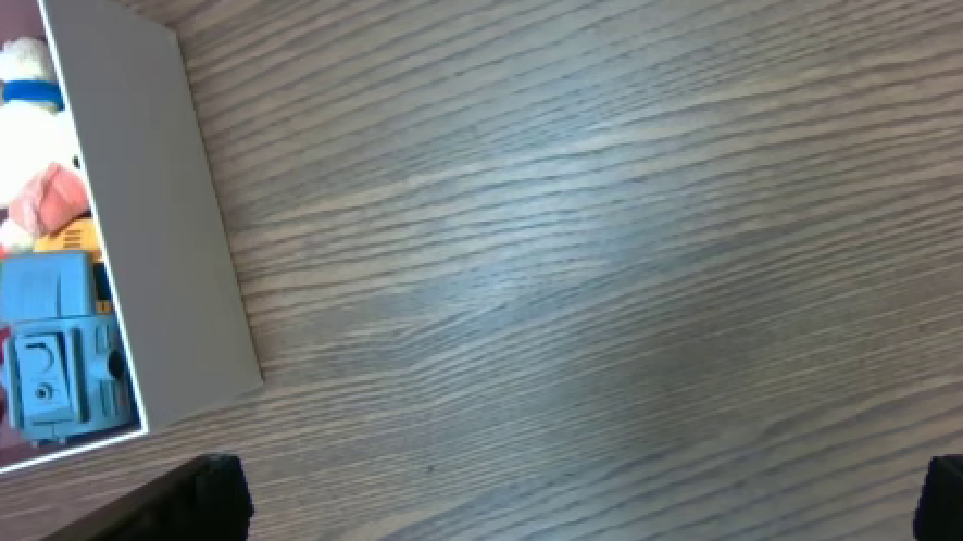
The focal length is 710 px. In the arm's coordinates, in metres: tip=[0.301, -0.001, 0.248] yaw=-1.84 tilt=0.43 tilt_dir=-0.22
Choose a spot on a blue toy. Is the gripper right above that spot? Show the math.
Blue toy: at (64, 350)
Going straight down, the gripper lands at: (586, 309)
Error right in the image ~ -0.218 m
Error up in the image ~ -0.014 m
Image right, in the arm's axes = (cos(yaw), sin(yaw)) = (cos(-1.84), sin(-1.84)) = (-0.266, -0.964)
Image up, in the arm's axes = (-sin(yaw), cos(yaw)) = (0.964, -0.266)
Move = error right * image right + error up * image up = -0.218 * (-0.266, -0.964) + (-0.014) * (0.964, -0.266) = (0.044, 0.214) m
Goal = tip + move = (0.301, -0.001) + (0.044, 0.214) = (0.345, 0.213) m
Length of the move = sqrt(0.044**2 + 0.214**2) = 0.218 m
Lined up (within 0.02 m)? 0.218 >= 0.02, so no
